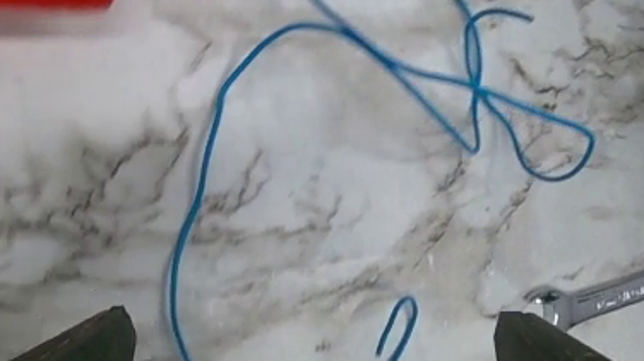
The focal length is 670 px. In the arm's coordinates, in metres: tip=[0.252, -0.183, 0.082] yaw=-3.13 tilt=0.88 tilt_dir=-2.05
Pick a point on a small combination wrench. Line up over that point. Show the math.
Small combination wrench: pixel (569, 308)
Going straight down, the gripper lands at: (217, 281)
Gap right in the image: about 0.150 m
Gap up in the image: about -0.026 m
Image right, in the arm's axes = (cos(yaw), sin(yaw)) = (cos(-3.13), sin(-3.13)) = (-1.000, -0.012)
Image up, in the arm's axes = (-sin(yaw), cos(yaw)) = (0.012, -1.000)
Move = gap right * image right + gap up * image up = 0.150 * (-1.000, -0.012) + (-0.026) * (0.012, -1.000) = (-0.150, 0.024) m
Target = tip + move = (0.252, -0.183) + (-0.150, 0.024) = (0.102, -0.159) m
Length of the move = sqrt((-0.150)^2 + 0.024^2) = 0.152 m
Lined up to begin with (within 0.02 m)? 0.152 >= 0.02, so no
